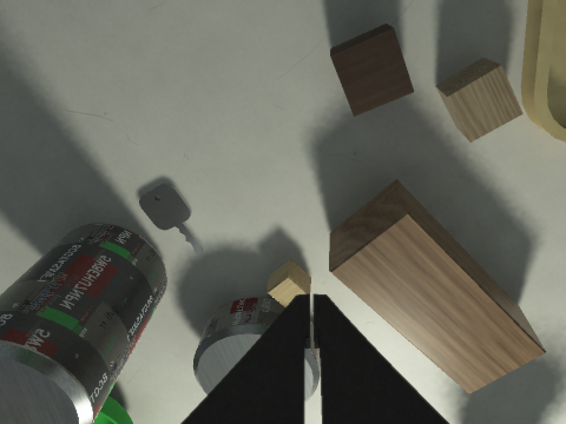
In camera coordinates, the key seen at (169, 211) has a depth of 0.269 meters.
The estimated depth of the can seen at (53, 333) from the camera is 0.198 meters.
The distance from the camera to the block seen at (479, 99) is 0.197 meters.
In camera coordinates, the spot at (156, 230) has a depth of 0.280 meters.
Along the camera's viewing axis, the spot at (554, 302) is 0.275 meters out.
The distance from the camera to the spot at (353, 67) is 0.193 meters.
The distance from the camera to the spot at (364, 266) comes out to 0.226 meters.
